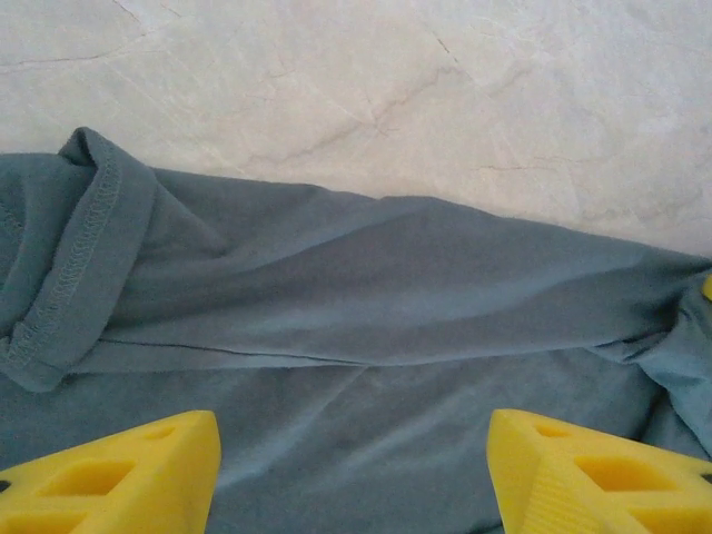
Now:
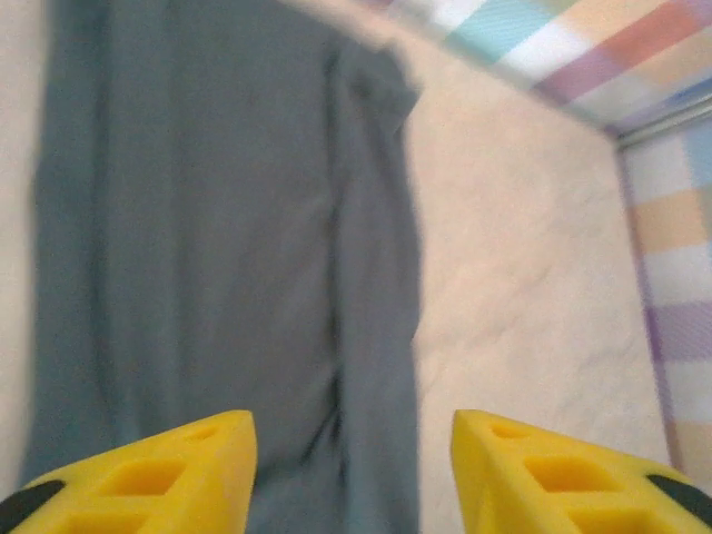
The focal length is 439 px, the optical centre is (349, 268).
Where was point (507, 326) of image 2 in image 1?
[687, 201]
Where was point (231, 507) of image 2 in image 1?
on the gripper
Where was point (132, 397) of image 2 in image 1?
[273, 237]
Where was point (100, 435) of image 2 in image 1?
[241, 275]
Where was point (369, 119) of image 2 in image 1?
out of view
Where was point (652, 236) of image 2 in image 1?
out of view
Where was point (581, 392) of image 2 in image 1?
out of view
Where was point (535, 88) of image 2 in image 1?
out of view
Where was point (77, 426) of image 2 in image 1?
[216, 263]
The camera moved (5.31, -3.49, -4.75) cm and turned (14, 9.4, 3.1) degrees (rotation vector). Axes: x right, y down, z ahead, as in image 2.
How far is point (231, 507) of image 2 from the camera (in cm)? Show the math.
In image 1: it moves with the camera, so can't triangulate
Estimated depth: about 7.8 cm
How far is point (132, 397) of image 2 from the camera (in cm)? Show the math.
In image 1: (273, 237)
Lens distortion: small
Corrected for the turn = (273, 237) rotated by (-14, -9.4, -3.1) degrees = (195, 353)
Parallax in x = 195 - 132 = 63 px
Pixels from centre = 195 - 349 = -154 px
Depth = (focal length * move right - pixels from centre * move ahead) / parallax = (439 * 5.31 - (-154) * (-4.75)) / 63 = (2331.09 - 731.5) / 63 = 1599.59 / 63 = 25.4 cm
